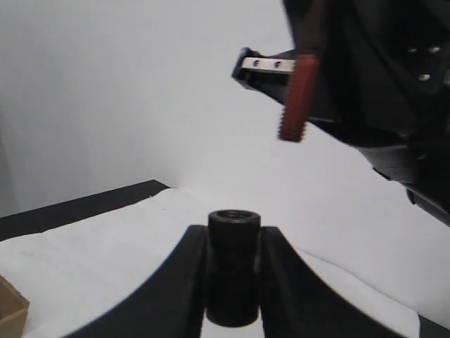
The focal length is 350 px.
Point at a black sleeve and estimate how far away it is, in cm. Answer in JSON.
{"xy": [233, 275], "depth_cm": 10.3}
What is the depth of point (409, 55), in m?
0.15
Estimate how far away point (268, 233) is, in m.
0.11
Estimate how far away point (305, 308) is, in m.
0.07
